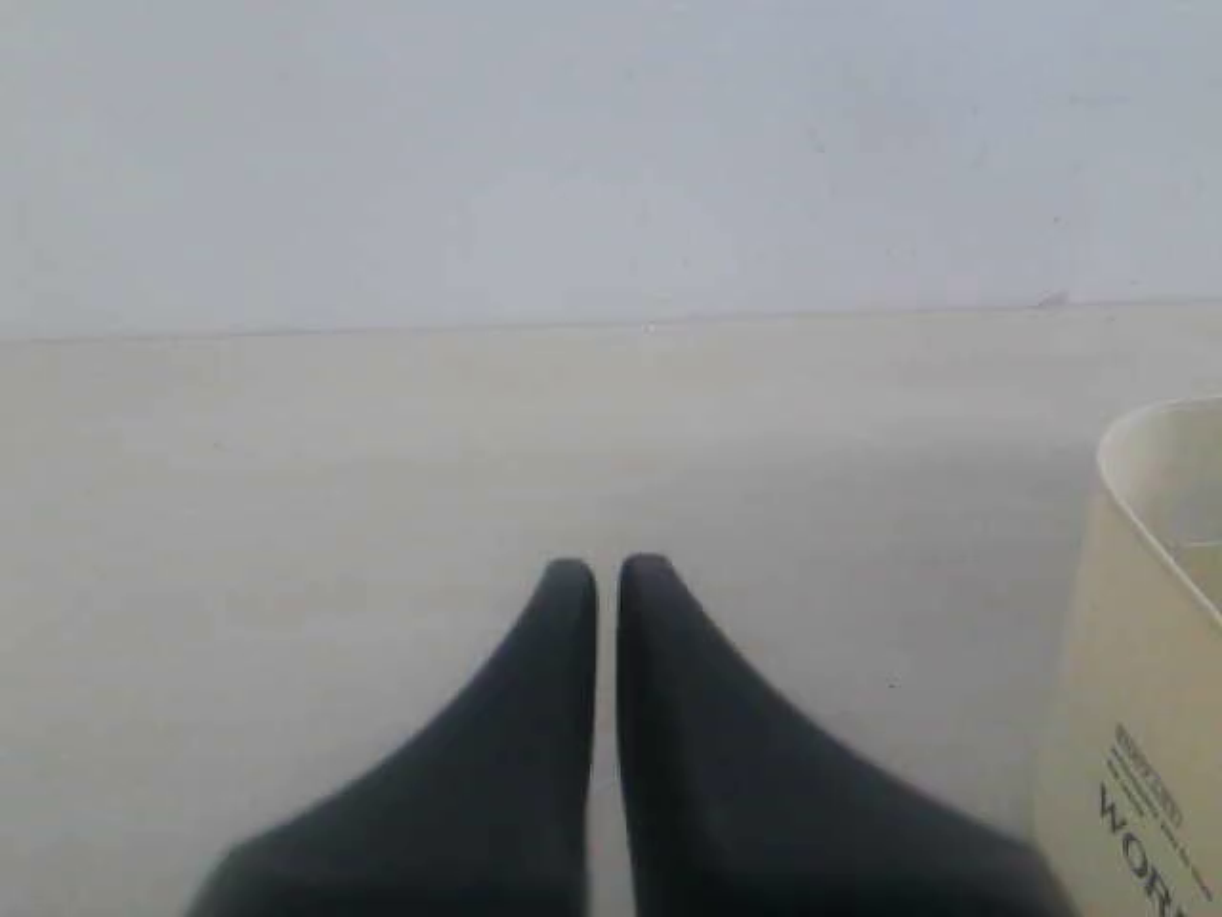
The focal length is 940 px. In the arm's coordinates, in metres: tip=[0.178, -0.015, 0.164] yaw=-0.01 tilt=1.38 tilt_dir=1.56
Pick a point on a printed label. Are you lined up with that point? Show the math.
Printed label: at (1150, 786)
Where the gripper would land, going straight down: below the picture
Error right in the picture ≈ 0.132 m
Error up in the picture ≈ 0.066 m
Picture right, in the arm's axes = (cos(yaw), sin(yaw)) = (cos(-0.01), sin(-0.01)) = (1.000, -0.010)
Picture up, in the arm's axes = (-sin(yaw), cos(yaw)) = (0.010, 1.000)
Move = error right × picture right + error up × picture up = 0.132 × (1.000, -0.010) + 0.066 × (0.010, 1.000) = (0.133, 0.065) m
Target = tip + move = (0.178, -0.015) + (0.133, 0.065) = (0.311, 0.050) m
Length of the move = √(0.133² + 0.065²) = 0.148 m
Lined up (within 0.02 m)? 0.148 ≥ 0.02, so no
